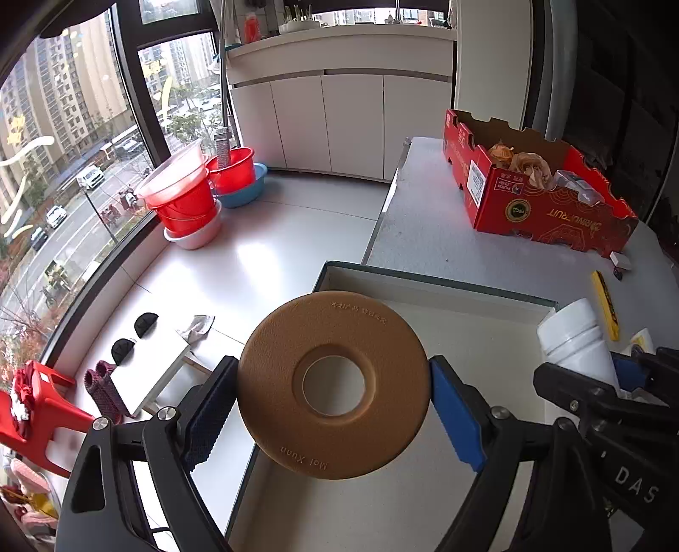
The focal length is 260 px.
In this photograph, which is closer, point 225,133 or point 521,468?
point 521,468

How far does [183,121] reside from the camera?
1.039 metres

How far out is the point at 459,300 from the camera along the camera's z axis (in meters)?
0.198

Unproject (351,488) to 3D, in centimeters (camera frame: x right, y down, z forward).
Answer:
(1.1, 12.7, 13.2)

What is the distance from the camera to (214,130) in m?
1.255

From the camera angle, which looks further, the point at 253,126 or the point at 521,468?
the point at 253,126

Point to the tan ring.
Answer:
(333,384)

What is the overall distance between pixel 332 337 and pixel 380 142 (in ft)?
3.943

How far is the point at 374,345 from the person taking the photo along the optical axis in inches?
4.23

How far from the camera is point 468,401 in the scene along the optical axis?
76 millimetres

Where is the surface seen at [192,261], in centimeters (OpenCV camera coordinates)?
(-65.7, -13.2, 108.7)

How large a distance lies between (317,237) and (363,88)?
0.705m

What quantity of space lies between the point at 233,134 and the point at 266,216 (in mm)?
708

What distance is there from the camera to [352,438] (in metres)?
0.091

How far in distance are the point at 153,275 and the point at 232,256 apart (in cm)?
45.2

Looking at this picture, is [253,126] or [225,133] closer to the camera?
[225,133]

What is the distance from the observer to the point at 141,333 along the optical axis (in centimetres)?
62.5

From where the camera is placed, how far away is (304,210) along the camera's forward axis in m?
1.220
